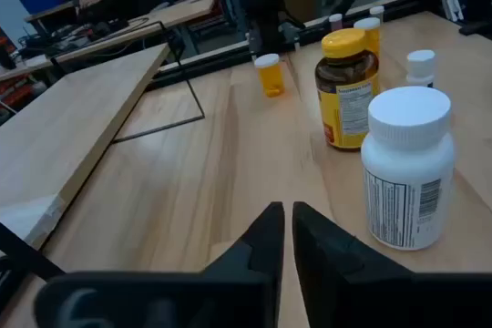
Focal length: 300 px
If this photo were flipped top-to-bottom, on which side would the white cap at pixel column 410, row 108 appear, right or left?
right
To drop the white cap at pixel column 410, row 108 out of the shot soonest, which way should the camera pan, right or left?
left
